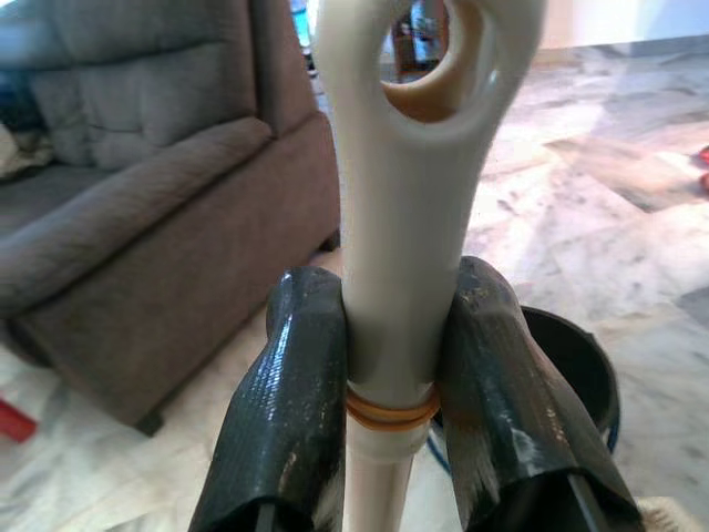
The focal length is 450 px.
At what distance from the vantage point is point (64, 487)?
3.383ft

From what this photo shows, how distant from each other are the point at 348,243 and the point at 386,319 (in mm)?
15

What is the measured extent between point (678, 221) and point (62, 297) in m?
1.531

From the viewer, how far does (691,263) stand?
1135mm

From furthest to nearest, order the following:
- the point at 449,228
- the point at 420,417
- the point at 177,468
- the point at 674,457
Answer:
the point at 177,468, the point at 674,457, the point at 420,417, the point at 449,228

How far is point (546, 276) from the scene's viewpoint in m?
1.215

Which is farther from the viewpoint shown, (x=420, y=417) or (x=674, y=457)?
(x=674, y=457)

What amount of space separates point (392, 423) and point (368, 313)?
0.032 m

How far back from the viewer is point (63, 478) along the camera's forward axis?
1053 millimetres

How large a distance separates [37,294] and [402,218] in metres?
0.943

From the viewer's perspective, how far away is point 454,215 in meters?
0.068

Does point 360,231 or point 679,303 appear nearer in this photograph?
point 360,231

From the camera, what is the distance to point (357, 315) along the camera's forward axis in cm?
8.1

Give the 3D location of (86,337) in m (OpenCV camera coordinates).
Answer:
(-0.518, 0.146, 0.867)

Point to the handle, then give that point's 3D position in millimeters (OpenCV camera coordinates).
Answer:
(401, 211), at (7, -7, 65)

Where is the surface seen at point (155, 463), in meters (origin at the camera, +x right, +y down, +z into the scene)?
(-0.456, 0.459, 1.022)

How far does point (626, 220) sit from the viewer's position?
1327mm

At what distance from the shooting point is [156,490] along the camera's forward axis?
96.5 cm
